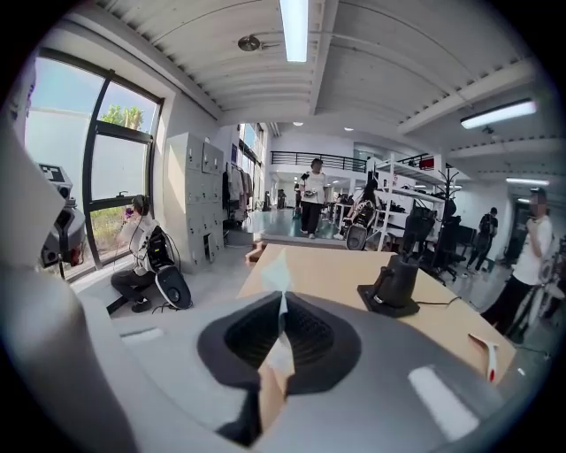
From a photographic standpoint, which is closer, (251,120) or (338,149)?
(251,120)

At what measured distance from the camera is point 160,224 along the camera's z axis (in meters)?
1.464

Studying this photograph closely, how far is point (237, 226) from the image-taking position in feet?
10.513

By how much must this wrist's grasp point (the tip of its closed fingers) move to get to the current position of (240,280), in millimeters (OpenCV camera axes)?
(-576, 684, 1579)

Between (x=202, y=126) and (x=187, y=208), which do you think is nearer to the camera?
(x=187, y=208)

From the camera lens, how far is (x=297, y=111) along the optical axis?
2.021 meters

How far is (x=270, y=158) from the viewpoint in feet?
16.898

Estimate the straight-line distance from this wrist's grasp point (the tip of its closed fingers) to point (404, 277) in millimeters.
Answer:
451

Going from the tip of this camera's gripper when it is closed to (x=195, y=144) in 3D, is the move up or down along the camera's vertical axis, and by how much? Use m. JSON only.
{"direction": "up", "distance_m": 1.087}

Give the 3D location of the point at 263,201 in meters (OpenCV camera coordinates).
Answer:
(-0.820, -0.987, 5.339)

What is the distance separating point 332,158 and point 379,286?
578.9cm

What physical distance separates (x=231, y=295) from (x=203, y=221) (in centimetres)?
110.0

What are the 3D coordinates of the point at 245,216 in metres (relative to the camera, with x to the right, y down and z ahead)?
(-1.018, -0.242, 3.424)

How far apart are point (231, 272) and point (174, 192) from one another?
1.328 m

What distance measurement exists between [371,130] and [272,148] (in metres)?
3.913

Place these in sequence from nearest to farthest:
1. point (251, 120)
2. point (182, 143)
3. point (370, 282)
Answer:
point (370, 282) → point (182, 143) → point (251, 120)

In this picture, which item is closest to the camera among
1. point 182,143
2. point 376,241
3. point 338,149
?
point 182,143

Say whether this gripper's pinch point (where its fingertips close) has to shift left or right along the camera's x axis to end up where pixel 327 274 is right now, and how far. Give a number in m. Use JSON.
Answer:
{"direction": "right", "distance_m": 0.214}

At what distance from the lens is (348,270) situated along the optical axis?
0.635m

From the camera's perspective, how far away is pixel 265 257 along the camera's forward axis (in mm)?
755

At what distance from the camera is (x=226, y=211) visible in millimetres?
2985

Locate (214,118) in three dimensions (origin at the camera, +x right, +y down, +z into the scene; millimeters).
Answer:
(-1420, -2192, 2103)

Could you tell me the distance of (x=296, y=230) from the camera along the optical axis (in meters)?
3.304

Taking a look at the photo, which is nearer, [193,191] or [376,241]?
[193,191]

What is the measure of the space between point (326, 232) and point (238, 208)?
7.524 ft

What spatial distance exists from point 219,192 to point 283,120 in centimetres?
184.1

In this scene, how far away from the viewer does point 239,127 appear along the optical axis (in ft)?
10.570
